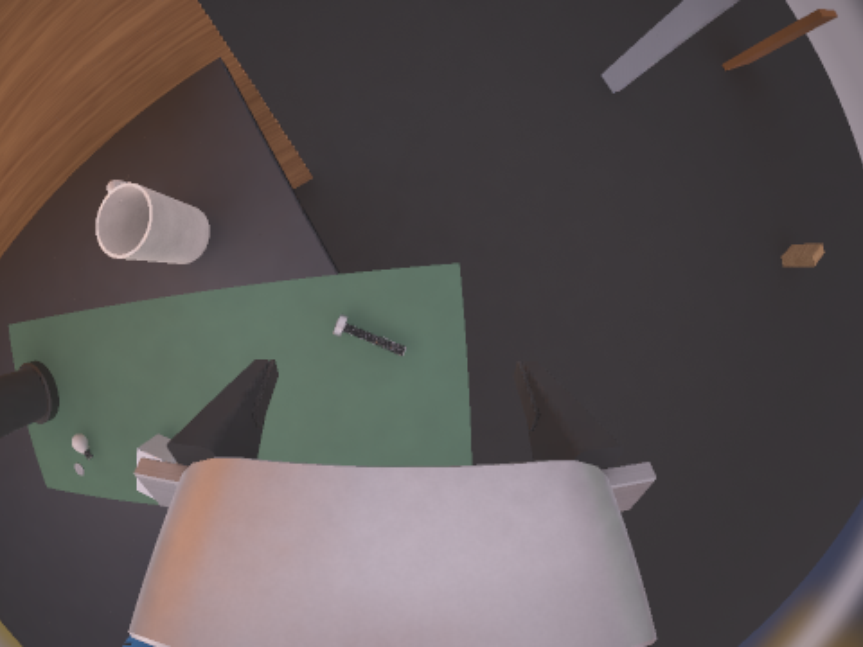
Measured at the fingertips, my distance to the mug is 273 millimetres.
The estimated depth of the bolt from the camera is 373 millimetres.
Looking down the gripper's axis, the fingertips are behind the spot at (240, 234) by 267 millimetres.
